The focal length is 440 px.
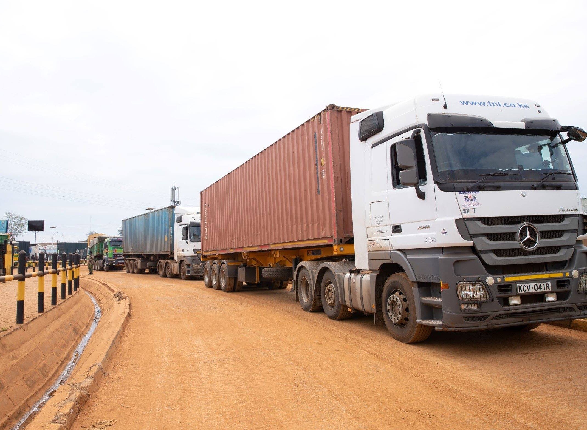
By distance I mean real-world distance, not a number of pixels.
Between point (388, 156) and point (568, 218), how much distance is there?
2.37m

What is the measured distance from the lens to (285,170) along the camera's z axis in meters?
9.86

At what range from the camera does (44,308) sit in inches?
302

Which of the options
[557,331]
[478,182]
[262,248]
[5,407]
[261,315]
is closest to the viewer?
[5,407]

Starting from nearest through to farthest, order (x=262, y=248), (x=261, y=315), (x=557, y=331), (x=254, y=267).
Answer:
(x=557, y=331), (x=261, y=315), (x=262, y=248), (x=254, y=267)

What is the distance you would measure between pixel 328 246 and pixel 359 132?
2.40m

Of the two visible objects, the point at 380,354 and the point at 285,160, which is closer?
the point at 380,354

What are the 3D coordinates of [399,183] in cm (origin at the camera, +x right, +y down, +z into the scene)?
(146, -43, 599)

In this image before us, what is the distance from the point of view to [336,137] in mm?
7863

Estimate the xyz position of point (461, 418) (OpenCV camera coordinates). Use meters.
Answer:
(1.32, 1.60, 3.42)

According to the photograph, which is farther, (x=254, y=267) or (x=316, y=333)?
(x=254, y=267)

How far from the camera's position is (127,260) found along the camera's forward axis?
31141mm

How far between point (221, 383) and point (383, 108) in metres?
4.49

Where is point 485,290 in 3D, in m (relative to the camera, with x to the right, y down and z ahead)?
(2.17, 0.86, 4.95)

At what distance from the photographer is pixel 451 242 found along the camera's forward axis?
199 inches

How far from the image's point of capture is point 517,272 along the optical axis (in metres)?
5.14

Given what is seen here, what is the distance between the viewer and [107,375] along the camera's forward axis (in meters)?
4.84

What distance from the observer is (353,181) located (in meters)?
7.15

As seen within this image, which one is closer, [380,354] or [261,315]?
[380,354]

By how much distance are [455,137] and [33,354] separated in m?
5.96

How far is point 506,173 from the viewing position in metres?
5.32

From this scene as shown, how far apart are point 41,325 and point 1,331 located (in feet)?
4.13

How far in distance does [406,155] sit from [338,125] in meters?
2.63
